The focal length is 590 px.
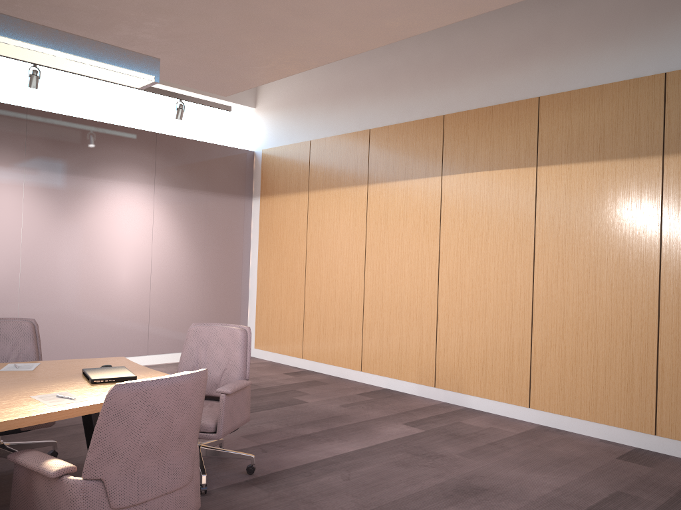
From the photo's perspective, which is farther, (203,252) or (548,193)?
(203,252)

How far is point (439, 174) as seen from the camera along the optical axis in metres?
6.31

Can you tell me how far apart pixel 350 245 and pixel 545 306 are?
2.62m

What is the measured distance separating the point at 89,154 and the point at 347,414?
441 centimetres

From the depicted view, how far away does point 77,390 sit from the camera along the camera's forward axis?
2858 mm

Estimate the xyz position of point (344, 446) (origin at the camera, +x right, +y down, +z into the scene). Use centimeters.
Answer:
(3, 148, 454)

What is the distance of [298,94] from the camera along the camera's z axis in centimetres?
808

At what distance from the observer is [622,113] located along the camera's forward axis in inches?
196

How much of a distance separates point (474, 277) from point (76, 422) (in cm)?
389

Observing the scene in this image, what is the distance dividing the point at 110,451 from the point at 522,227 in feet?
14.5

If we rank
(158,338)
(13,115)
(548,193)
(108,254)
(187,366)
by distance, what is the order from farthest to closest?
1. (158,338)
2. (108,254)
3. (13,115)
4. (548,193)
5. (187,366)

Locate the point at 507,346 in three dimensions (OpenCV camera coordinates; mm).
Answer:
(1600, 885, 5665)

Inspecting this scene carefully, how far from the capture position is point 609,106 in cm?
505

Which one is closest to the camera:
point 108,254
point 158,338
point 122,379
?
point 122,379

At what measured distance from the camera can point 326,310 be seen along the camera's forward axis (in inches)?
296

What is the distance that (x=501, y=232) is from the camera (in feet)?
18.9

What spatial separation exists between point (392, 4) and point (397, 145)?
118 inches

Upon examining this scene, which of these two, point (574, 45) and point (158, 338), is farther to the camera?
point (158, 338)

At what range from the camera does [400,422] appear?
5.32m

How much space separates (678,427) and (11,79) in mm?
7594

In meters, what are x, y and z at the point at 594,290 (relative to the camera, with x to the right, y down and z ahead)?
(2.19, 0.31, 5.08)

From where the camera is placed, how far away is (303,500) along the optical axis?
3.49 m

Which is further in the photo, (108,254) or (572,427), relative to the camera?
(108,254)
